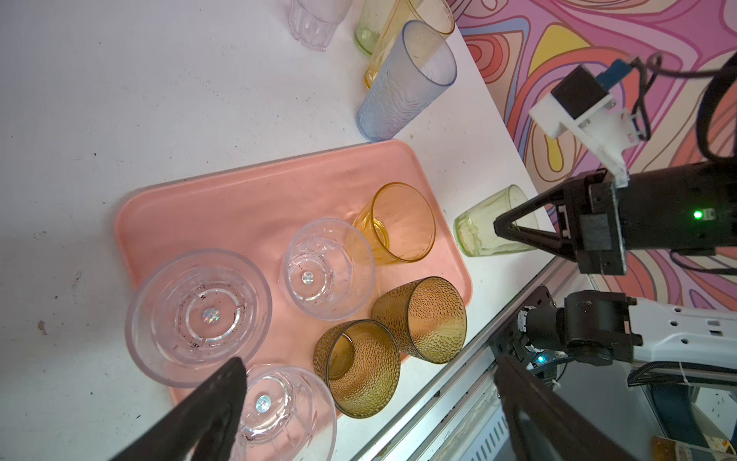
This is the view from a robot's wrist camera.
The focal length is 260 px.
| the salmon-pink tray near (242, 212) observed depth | 28 cm |
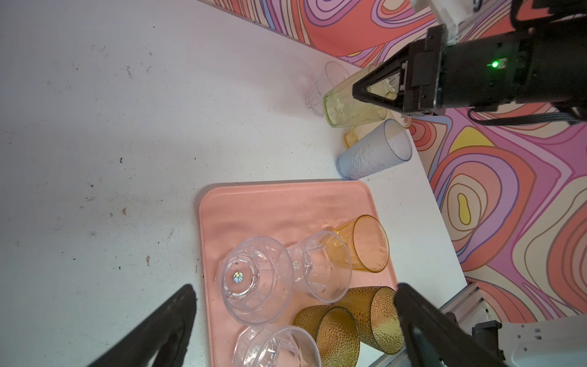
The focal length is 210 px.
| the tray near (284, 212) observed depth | 36 cm |
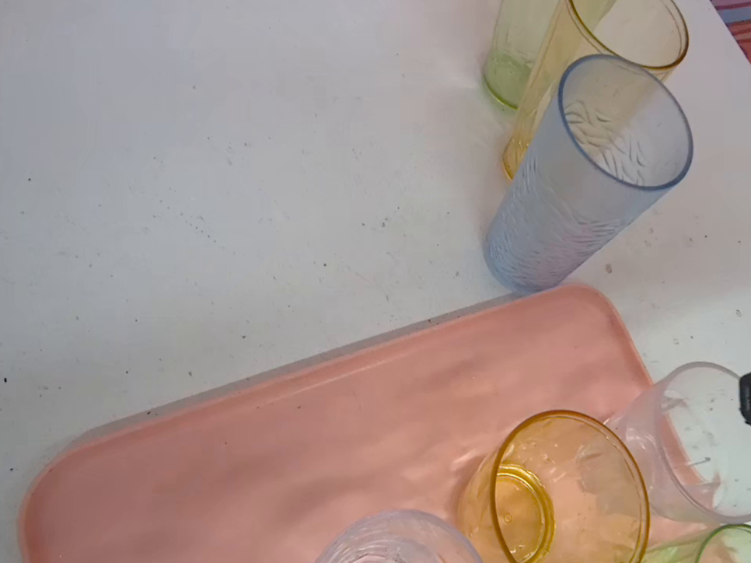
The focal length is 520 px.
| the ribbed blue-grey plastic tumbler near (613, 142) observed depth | 33 cm |
